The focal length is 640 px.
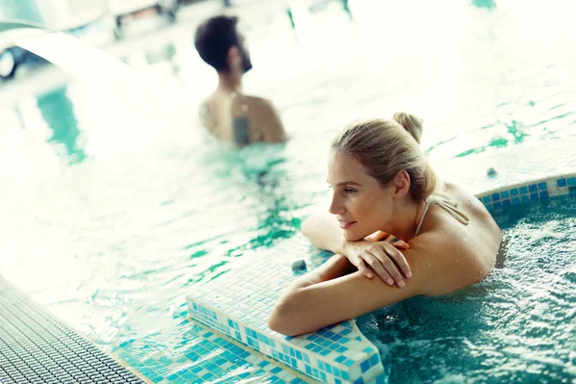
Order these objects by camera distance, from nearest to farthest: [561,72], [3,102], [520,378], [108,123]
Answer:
[520,378] → [561,72] → [108,123] → [3,102]

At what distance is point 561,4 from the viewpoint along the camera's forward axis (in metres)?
10.5

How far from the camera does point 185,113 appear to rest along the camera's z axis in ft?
32.7

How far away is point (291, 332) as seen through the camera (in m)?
2.70

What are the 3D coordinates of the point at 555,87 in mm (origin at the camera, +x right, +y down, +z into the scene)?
(2758, -1081, 6599)

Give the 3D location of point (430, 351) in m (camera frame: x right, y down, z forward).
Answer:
(0.58, 0.65, 2.59)

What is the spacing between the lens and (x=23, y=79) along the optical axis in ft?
52.2

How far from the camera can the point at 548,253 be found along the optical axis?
3.03 metres

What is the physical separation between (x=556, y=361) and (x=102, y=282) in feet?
10.3

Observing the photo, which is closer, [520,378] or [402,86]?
[520,378]

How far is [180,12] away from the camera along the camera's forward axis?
2262cm

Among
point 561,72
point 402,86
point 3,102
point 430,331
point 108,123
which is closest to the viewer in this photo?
point 430,331

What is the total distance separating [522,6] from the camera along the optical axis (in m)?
11.4

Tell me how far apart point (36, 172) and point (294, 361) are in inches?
248

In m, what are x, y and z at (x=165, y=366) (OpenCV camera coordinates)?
(-0.58, 0.83, 3.06)

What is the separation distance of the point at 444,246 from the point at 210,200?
10.9ft

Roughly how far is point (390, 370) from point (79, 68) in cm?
1438

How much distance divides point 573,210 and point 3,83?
15214mm

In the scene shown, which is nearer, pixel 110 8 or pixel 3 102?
pixel 3 102

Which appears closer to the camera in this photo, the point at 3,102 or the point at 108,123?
the point at 108,123

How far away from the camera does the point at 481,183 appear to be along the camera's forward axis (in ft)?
13.0

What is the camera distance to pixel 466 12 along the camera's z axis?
1217 centimetres

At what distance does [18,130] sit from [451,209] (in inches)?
389
